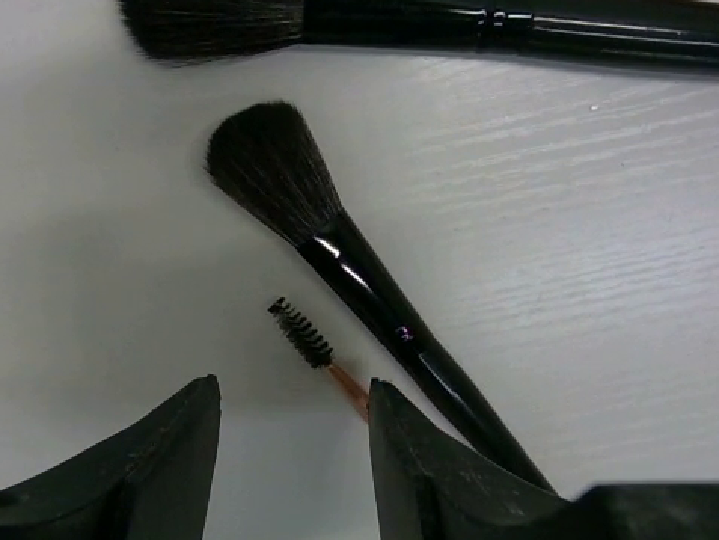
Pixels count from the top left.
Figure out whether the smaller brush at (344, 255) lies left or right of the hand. right
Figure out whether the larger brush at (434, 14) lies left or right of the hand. right
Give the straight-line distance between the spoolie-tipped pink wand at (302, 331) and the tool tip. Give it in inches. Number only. 0.7
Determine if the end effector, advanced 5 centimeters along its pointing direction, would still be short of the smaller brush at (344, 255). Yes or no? no
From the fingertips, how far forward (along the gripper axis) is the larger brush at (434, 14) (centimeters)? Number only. 4.2
